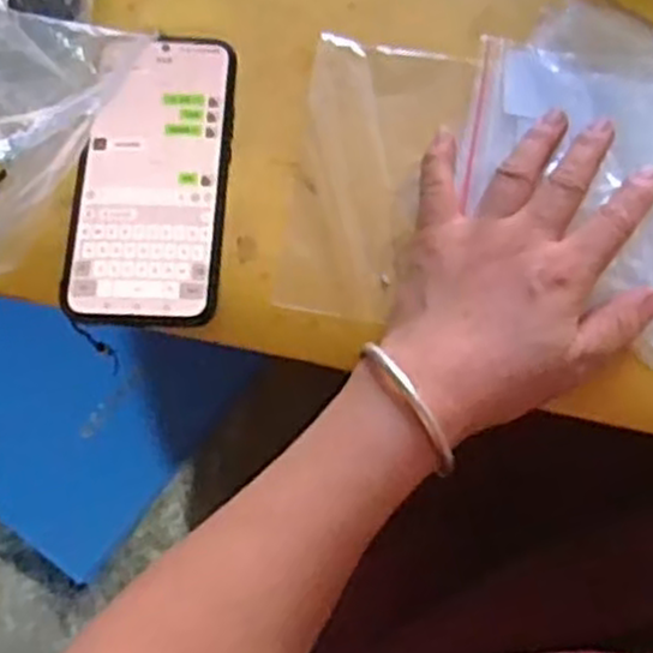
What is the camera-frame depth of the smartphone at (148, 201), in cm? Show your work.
Edges: (162, 38), (135, 325)
Actual size across the view ≈ 15.1 cm
Size in pixels = √((162 − 135)² + (325 − 38)²) = 288 px
Focal length ≈ 880 px
Depth = focal length × actual size ÷ size in pixels = 880 × 15.1 ÷ 288 = 46.1 cm
